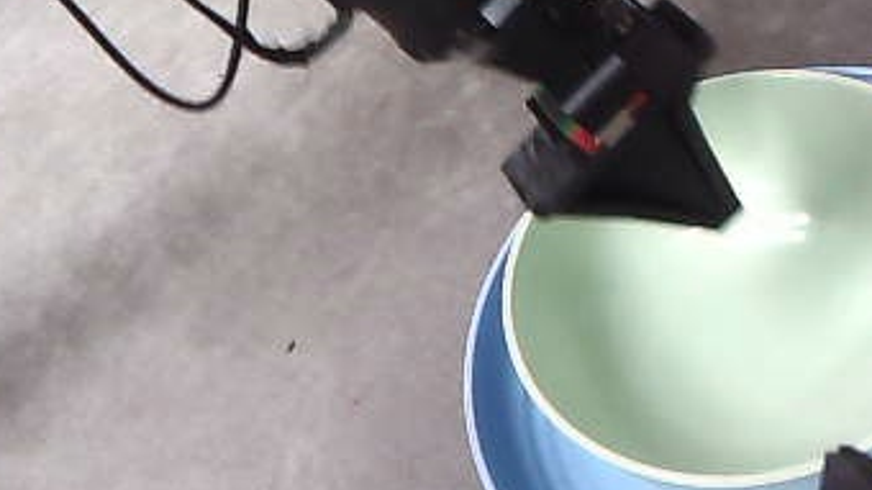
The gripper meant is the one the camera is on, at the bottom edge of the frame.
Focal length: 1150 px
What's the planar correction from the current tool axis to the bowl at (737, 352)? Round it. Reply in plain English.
Shift 11 cm right and 10 cm down.
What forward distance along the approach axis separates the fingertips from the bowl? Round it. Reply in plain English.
Something like 22 cm.
